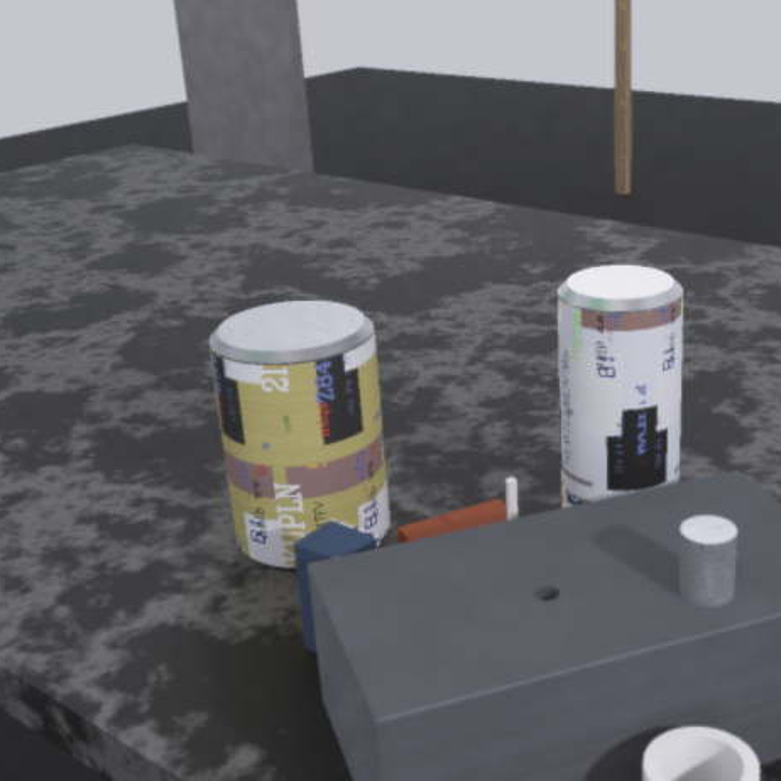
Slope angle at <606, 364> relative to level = 90°
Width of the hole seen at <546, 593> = 0.9 centimeters
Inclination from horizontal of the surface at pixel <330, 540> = 0°
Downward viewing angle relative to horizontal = 23°
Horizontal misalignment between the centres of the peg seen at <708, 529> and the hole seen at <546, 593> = 5.6 centimeters
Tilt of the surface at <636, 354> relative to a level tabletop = 90°
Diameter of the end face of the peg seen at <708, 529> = 1.9 centimeters
